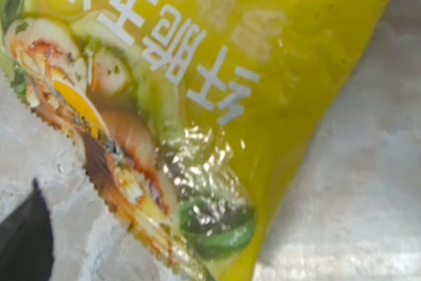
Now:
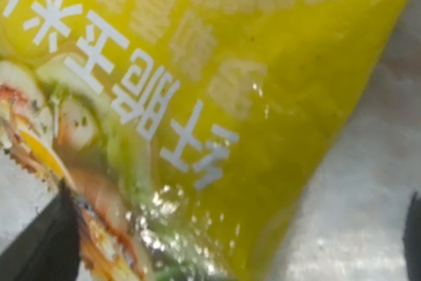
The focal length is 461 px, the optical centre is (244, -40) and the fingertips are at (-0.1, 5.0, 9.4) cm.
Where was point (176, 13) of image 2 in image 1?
out of view
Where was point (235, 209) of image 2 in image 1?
[254, 142]
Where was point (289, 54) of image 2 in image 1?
[305, 3]
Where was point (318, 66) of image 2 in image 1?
[330, 14]
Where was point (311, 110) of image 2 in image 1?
[323, 54]
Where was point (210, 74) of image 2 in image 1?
[234, 23]
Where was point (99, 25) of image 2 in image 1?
out of view
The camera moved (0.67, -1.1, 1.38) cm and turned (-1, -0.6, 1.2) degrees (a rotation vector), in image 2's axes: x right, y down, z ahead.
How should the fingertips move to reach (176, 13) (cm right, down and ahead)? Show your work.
In image 1: out of view, so can't triangulate
Estimated depth: about 11.2 cm
Right of the camera = (x - centre x) * depth / focal length = (176 - 244) * 11.2 / 461 = -1.7 cm
Down from the camera = (y - centre y) * depth / focal length = (13 - (-40)) * 11.2 / 461 = 1.3 cm
From the fingertips = (right, down, depth) - fingertips = (-1.7, 1.3, 11.2) - (-0.1, 5.0, 9.4) = (-1.6, -3.7, 1.8) cm
Between the fingers? no
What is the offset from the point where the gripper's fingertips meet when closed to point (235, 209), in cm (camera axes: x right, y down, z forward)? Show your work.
In image 1: (254, 142)
Lens distortion: small
With the camera's turn undone = (254, 142) rotated by (1, 0.6, -1.2) degrees = (262, 133)
Parallax in y = 133 - 209 = -76 px
Pixels from centre = 133 - (-40) = 173 px
Depth = (focal length * move down - pixels from centre * move ahead) / parallax = (461 * (-1.1) - 173 * 1.38) / (-76) = (-507.1 - 238.74) / (-76) = -745.84 / (-76) = 9.8 cm
Right of the camera: about -0.2 cm
Down from the camera: about 5.0 cm
From the fingertips = (right, down, depth) - fingertips = (-0.2, 5.0, 9.8) - (-0.1, 5.0, 9.4) = (-0.1, 0.0, 0.4) cm
Between the fingers? yes
